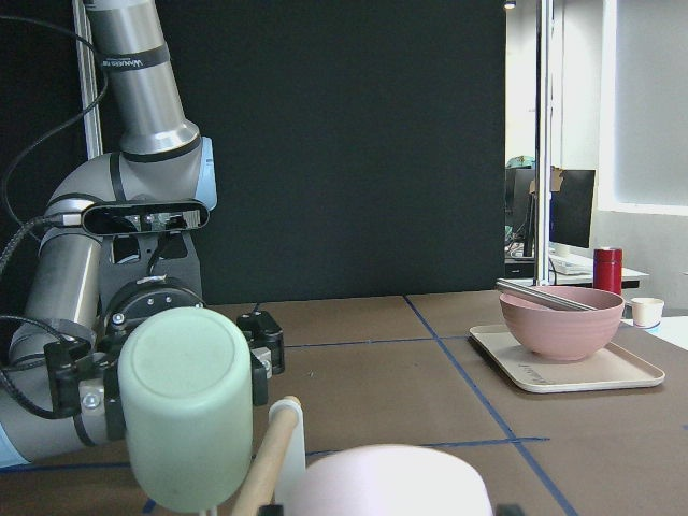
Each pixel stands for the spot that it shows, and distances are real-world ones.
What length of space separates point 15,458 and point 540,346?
0.707m

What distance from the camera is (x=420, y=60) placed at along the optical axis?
1311mm

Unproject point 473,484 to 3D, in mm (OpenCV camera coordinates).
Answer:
(35, 62, 135)

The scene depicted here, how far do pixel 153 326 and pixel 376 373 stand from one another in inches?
23.53

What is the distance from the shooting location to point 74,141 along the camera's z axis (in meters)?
1.288

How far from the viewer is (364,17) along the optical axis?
1284mm

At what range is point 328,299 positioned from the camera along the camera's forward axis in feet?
4.488

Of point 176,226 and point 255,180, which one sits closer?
point 176,226

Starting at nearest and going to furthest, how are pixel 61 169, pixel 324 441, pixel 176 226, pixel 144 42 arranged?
pixel 176 226, pixel 324 441, pixel 144 42, pixel 61 169

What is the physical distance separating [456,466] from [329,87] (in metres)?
1.270

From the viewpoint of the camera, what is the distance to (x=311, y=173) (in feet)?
4.348

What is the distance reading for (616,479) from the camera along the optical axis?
1.633 ft

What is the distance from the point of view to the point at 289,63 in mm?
1287

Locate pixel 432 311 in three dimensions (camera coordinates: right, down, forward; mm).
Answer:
(208, 131, 1183)

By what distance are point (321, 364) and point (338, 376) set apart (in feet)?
0.215

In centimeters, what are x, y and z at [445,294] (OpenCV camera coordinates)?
(27.4, 10.3, 136.1)

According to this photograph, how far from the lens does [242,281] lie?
1.344 m

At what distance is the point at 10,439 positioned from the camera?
1.302 ft

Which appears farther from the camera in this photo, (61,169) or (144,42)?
(61,169)

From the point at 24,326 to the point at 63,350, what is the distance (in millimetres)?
278

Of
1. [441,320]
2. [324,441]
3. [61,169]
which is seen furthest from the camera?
[61,169]

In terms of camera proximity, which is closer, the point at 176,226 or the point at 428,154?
the point at 176,226

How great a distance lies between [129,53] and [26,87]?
0.795 meters
